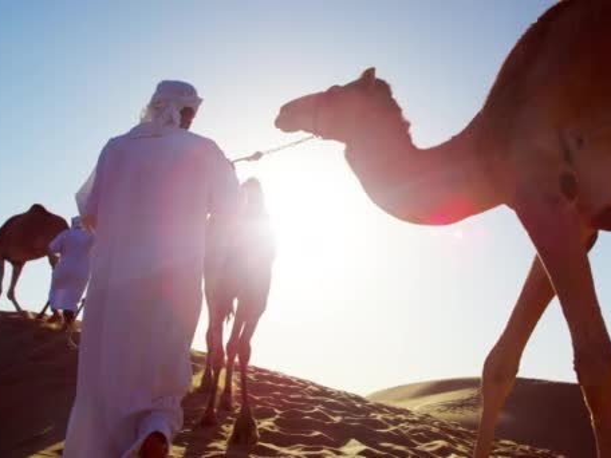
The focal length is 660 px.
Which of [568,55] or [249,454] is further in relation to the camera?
[249,454]

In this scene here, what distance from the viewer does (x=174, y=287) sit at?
324 cm

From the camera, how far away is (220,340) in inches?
293

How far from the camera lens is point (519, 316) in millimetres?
4414

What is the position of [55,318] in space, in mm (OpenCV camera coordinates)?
(-5578, 1994, 15129)

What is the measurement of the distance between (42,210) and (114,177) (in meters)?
15.3

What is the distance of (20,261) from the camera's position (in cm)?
1762

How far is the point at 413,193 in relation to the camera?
4534mm

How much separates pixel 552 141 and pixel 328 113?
205 centimetres

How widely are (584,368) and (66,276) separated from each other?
11.2 metres

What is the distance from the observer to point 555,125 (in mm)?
3680

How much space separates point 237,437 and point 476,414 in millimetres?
16726

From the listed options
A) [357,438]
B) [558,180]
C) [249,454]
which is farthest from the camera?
[357,438]

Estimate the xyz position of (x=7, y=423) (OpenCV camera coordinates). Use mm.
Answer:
(-3742, 2453, 8541)

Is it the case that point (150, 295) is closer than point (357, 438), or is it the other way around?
point (150, 295)

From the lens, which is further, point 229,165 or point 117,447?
point 229,165

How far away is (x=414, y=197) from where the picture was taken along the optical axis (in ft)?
14.8

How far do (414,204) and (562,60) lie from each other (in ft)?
4.34

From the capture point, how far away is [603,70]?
3609 mm

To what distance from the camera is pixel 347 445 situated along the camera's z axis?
6600mm

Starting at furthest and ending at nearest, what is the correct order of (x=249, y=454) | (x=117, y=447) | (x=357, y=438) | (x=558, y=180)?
(x=357, y=438), (x=249, y=454), (x=558, y=180), (x=117, y=447)

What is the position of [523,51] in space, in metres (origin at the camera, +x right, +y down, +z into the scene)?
(1.38, -1.12, 4.11)

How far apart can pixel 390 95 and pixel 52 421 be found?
18.1ft
